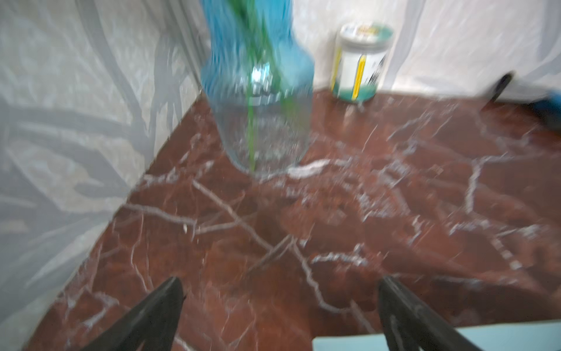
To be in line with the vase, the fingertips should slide 0.7 inches to the left.
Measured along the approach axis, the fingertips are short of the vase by 5.1 inches.
